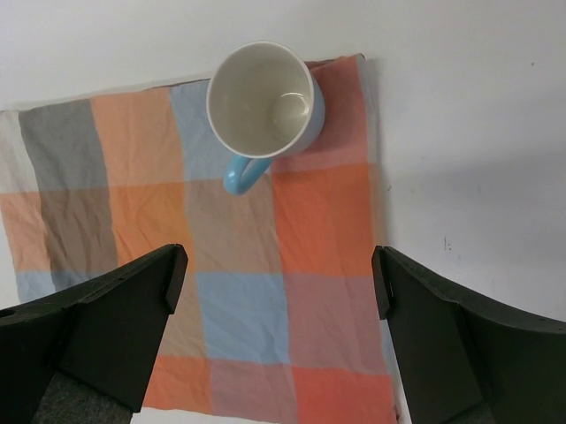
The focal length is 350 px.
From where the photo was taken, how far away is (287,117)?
0.340 metres

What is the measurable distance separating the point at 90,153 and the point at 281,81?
24.9 centimetres

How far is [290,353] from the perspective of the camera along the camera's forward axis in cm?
37.0

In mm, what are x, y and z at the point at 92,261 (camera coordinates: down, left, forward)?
(65, 244, 424)

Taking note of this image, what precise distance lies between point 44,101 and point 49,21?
93 millimetres

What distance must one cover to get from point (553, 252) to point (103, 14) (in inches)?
20.48

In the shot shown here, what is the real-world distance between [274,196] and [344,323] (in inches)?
5.71

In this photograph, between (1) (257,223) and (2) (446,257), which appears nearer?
(2) (446,257)

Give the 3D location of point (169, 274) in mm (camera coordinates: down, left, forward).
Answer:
(26, 49, 139)

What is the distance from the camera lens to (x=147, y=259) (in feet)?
0.408

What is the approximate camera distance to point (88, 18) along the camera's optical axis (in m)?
0.396

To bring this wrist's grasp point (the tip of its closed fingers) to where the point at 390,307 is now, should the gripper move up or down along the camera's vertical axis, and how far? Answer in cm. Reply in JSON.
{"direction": "down", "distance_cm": 1.8}

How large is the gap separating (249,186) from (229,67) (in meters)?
0.098

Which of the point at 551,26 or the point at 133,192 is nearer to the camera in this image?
the point at 551,26

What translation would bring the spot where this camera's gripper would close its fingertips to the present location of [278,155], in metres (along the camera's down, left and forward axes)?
(-0.059, 0.004, 0.105)

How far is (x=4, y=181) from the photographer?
17.31 inches

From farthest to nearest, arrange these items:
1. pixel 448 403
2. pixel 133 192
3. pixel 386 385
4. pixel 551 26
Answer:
pixel 133 192
pixel 386 385
pixel 551 26
pixel 448 403

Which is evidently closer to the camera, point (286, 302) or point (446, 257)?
point (446, 257)

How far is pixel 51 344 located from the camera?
72 millimetres

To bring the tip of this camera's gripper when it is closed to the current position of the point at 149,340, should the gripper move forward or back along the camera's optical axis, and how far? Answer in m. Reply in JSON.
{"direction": "back", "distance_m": 0.030}

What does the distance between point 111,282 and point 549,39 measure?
36.2cm

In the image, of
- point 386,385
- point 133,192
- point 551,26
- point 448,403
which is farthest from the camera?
point 133,192

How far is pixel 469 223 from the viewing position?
31.5 cm

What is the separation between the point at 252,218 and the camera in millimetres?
361

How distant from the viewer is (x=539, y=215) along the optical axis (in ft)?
0.981

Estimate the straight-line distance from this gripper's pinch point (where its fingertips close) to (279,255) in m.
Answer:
0.212

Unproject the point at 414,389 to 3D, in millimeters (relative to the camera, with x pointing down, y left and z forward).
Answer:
(56, -39, 107)
